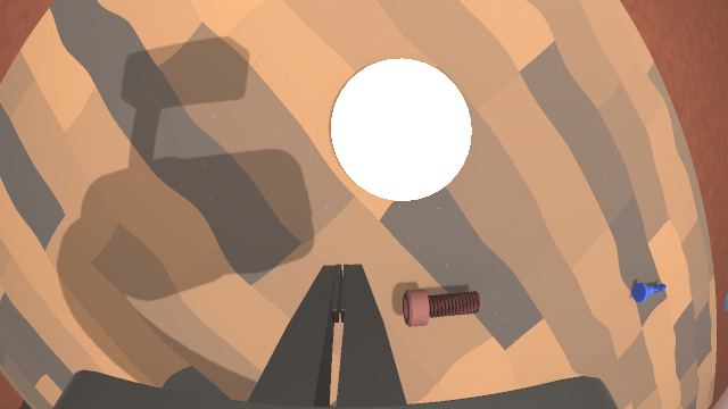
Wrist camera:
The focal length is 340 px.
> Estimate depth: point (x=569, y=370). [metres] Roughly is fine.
0.26 metres
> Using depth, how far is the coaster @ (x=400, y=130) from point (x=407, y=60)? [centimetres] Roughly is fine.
4 centimetres
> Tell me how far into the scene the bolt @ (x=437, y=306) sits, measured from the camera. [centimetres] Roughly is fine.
21 centimetres
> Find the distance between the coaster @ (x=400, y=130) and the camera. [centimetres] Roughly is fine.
20 centimetres
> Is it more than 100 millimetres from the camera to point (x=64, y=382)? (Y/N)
Y
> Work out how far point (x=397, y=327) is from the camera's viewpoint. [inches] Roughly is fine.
9 inches
